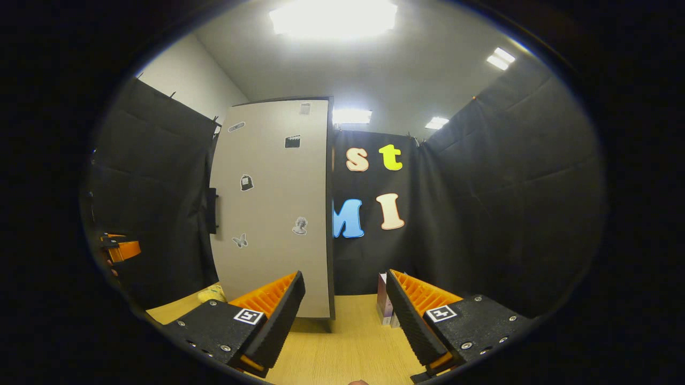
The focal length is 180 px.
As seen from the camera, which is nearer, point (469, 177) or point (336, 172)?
point (469, 177)

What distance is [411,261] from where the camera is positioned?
3.459 feet

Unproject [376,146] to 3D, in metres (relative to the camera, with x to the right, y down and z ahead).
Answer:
(0.283, -0.482, 1.405)

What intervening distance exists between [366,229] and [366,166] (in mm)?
556

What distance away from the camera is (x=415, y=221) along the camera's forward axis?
114.6 cm

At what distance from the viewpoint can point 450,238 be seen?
81.2cm

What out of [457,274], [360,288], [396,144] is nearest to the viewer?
[457,274]

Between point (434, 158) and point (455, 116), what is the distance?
0.38 metres

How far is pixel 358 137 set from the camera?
56.37 inches

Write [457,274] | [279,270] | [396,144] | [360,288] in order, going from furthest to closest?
[396,144]
[360,288]
[457,274]
[279,270]

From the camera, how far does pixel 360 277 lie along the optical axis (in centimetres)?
104.6

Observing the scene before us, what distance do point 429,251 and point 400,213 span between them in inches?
15.19

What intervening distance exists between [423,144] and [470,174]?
2.025ft

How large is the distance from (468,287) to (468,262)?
0.16 m

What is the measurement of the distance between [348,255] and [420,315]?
1.08m

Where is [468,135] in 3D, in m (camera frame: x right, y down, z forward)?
(0.673, -0.375, 0.693)

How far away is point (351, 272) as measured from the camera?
3.459ft

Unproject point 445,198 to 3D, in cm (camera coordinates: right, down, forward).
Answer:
(61.5, 1.5, 91.2)

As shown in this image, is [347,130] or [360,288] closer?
[360,288]

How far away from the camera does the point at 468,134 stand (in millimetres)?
693

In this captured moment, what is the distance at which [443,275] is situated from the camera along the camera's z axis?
30.11 inches

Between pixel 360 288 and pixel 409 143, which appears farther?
pixel 409 143

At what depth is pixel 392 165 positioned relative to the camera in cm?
134.1
